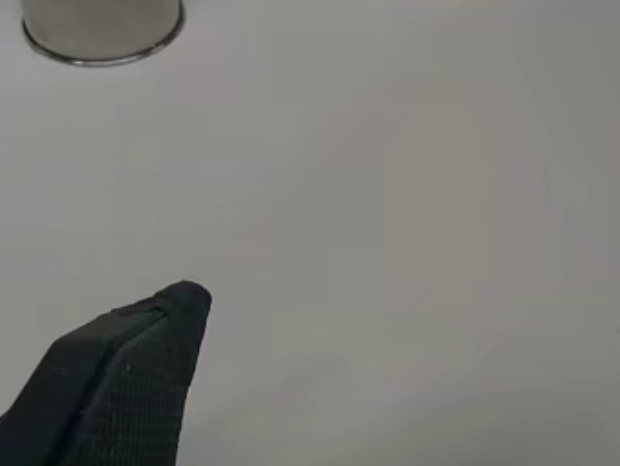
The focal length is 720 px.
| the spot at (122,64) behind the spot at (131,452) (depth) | 0.193 meters |
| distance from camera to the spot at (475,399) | 0.156 meters |
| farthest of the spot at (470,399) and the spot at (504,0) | the spot at (504,0) |
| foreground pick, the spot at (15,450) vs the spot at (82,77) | the spot at (15,450) |
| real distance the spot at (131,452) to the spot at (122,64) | 0.216 meters |
